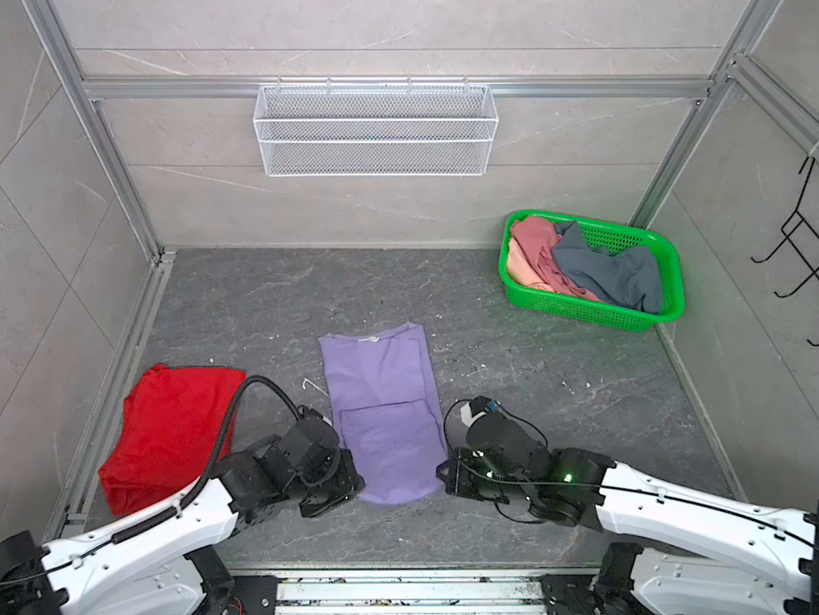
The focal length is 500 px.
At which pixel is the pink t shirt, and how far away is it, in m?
(531, 260), 1.060 m
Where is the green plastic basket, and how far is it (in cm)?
(580, 270), 105.8 cm
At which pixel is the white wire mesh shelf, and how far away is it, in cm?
(296, 137), 89.5 cm
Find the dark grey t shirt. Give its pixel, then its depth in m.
(629, 276), 1.084 m
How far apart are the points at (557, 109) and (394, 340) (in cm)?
56.7
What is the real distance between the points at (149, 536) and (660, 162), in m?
1.157
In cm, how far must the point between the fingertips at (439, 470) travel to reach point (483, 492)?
12.3
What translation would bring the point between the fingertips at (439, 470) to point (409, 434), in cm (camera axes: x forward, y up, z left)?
12.5, 2.3, 3.8
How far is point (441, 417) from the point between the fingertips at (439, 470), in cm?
14.5
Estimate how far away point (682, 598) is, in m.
0.578
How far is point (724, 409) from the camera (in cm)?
93.6
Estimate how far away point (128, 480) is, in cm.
84.8
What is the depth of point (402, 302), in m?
1.133
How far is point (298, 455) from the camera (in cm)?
61.4
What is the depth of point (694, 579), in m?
0.570
